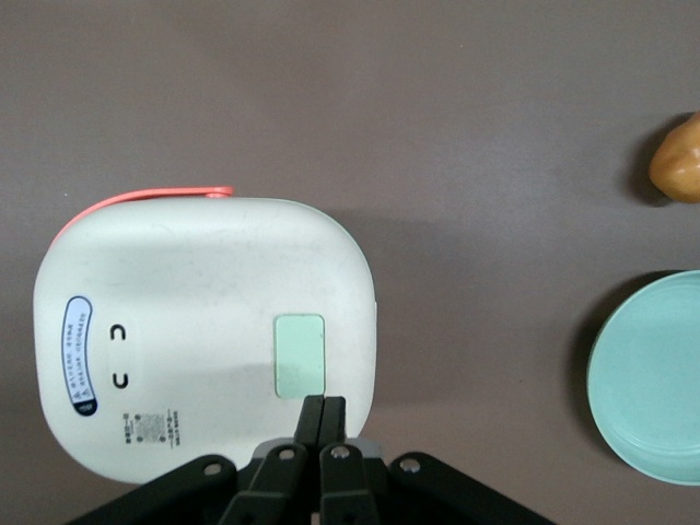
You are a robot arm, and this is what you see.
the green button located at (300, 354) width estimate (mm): 26
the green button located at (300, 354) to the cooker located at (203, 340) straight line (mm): 50
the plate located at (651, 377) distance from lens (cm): 39.1
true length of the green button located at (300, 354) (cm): 4.5
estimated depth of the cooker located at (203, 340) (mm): 216
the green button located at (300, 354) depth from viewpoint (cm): 21.7
